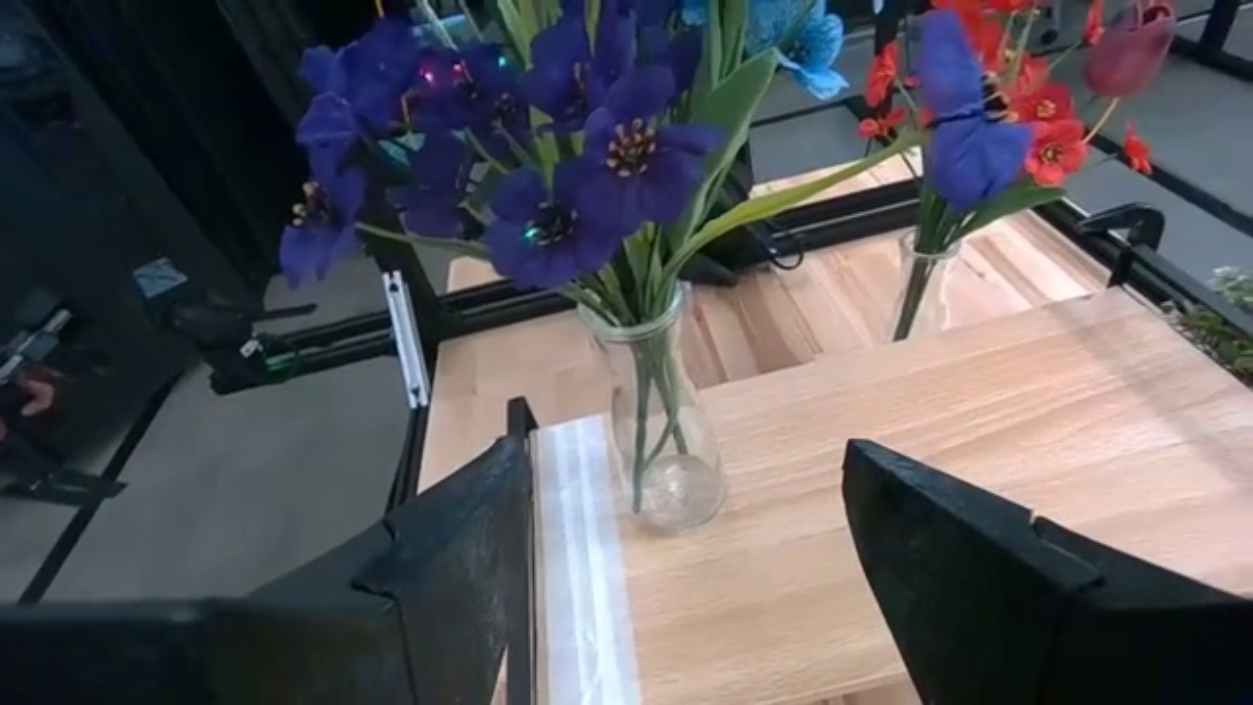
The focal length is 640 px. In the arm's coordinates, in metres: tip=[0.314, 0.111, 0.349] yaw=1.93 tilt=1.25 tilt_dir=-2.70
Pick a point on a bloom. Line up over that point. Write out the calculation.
Bloom: at (551, 237)
Where the gripper would land: below the image
Offset right in the image ≈ -0.031 m
Offset up in the image ≈ 0.069 m
Image right, in the arm's axes = (cos(yaw), sin(yaw)) = (cos(1.93), sin(1.93)) = (-0.352, 0.936)
Image up, in the arm's axes = (-sin(yaw), cos(yaw)) = (-0.936, -0.352)
Move = offset right * image right + offset up * image up = -0.031 * (-0.352, 0.936) + 0.069 * (-0.936, -0.352) = (-0.054, -0.053) m
Goal = tip + move = (0.314, 0.111) + (-0.054, -0.053) = (0.260, 0.058) m
Length of the move = sqrt((-0.054)^2 + (-0.053)^2) = 0.076 m
Lined up before moving (within 0.02 m)? 0.076 >= 0.02, so no
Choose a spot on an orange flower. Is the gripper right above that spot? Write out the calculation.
Orange flower: at (1060, 147)
Where the gripper would land: below the image
Offset right in the image ≈ 0.213 m
Offset up in the image ≈ 0.288 m
Image right, in the arm's axes = (cos(yaw), sin(yaw)) = (cos(1.93), sin(1.93)) = (-0.352, 0.936)
Image up, in the arm's axes = (-sin(yaw), cos(yaw)) = (-0.936, -0.352)
Move = offset right * image right + offset up * image up = 0.213 * (-0.352, 0.936) + 0.288 * (-0.936, -0.352) = (-0.345, 0.098) m
Goal = tip + move = (0.314, 0.111) + (-0.345, 0.098) = (-0.031, 0.209) m
Length of the move = sqrt((-0.345)^2 + 0.098^2) = 0.359 m
Lined up (within 0.02 m)? 0.359 >= 0.02, so no
